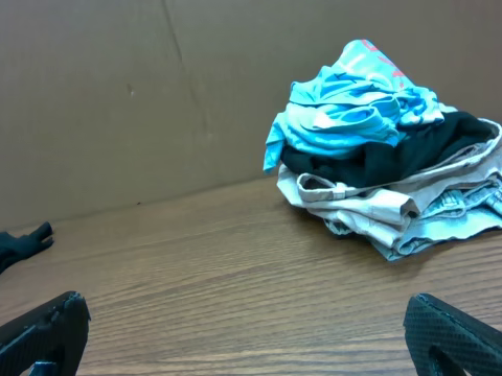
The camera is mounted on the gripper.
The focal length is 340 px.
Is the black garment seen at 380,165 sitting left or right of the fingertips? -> For the black garment seen at 380,165, it's right.
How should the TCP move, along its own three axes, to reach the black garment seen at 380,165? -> You'd move 13.4 cm right, 5.1 cm down and 24.9 cm forward.
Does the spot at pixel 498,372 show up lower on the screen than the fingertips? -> Yes.
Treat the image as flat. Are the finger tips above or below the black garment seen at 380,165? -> The finger tips appear below the black garment seen at 380,165 in the image.
